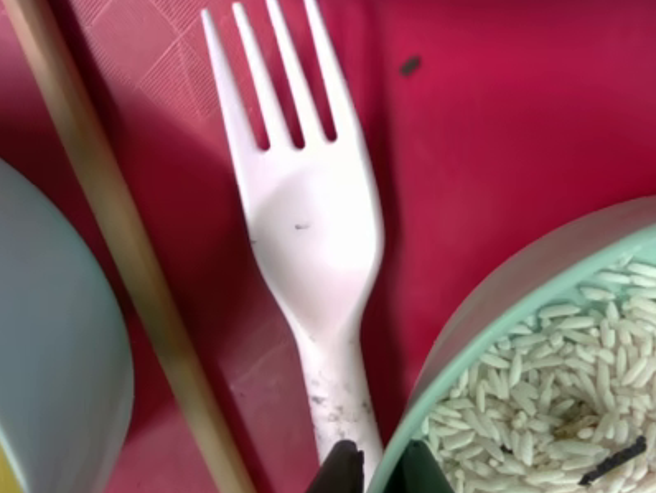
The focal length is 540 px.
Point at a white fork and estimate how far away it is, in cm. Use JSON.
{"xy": [307, 187], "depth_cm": 9.4}
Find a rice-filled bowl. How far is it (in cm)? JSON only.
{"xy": [655, 419], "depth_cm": 10.0}
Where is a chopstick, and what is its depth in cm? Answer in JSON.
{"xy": [61, 86], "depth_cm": 9.5}
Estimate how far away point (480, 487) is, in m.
0.10
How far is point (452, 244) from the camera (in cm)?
10.1
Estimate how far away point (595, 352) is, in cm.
9.7
